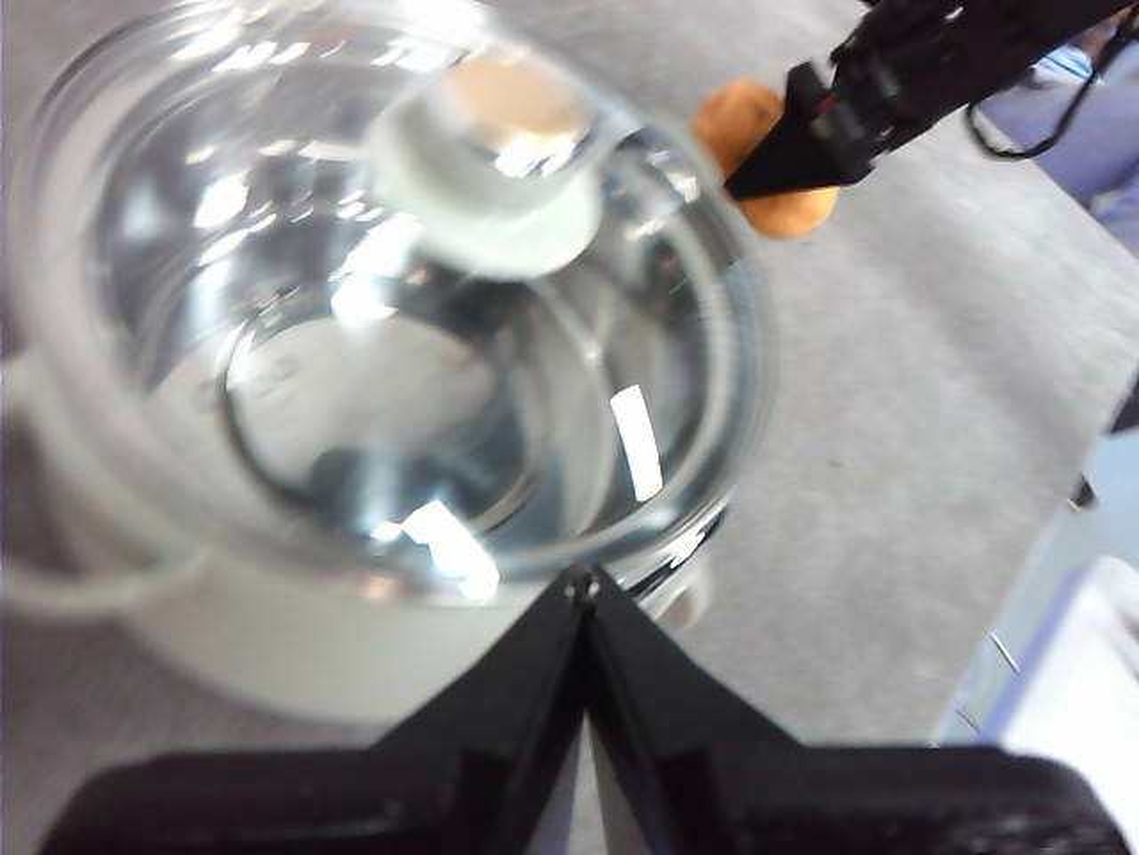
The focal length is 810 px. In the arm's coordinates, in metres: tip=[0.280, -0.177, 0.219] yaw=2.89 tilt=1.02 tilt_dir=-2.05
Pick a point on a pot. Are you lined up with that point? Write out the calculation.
Pot: at (267, 643)
Going straight down, the gripper lands at: (384, 824)
Offset right in the picture ≈ -0.050 m
Offset up in the picture ≈ 0.030 m
Picture right, in the arm's axes = (cos(yaw), sin(yaw)) = (cos(2.89), sin(2.89)) = (-0.969, 0.249)
Picture up, in the arm's axes = (-sin(yaw), cos(yaw)) = (-0.249, -0.969)
Move = offset right × picture right + offset up × picture up = -0.050 × (-0.969, 0.249) + 0.030 × (-0.249, -0.969) = (0.041, -0.042) m
Target = tip + move = (0.280, -0.177) + (0.041, -0.042) = (0.321, -0.219) m
Distance to move = √(0.041² + (-0.042)²) = 0.059 m
Lined up (within 0.02 m)? 0.059 ≥ 0.02, so no
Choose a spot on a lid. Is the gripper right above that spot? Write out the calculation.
Lid: at (392, 321)
Going straight down, the gripper lands at: (384, 824)
Offset right in the picture ≈ -0.031 m
Offset up in the picture ≈ 0.206 m
Picture right, in the arm's axes = (cos(yaw), sin(yaw)) = (cos(2.89), sin(2.89)) = (-0.969, 0.249)
Picture up, in the arm's axes = (-sin(yaw), cos(yaw)) = (-0.249, -0.969)
Move = offset right × picture right + offset up × picture up = -0.031 × (-0.969, 0.249) + 0.206 × (-0.249, -0.969) = (-0.021, -0.207) m
Target = tip + move = (0.280, -0.177) + (-0.021, -0.207) = (0.259, -0.384) m
Distance to move = √((-0.021)² + (-0.207)²) = 0.208 m
Lined up (within 0.02 m)? 0.208 ≥ 0.02, so no
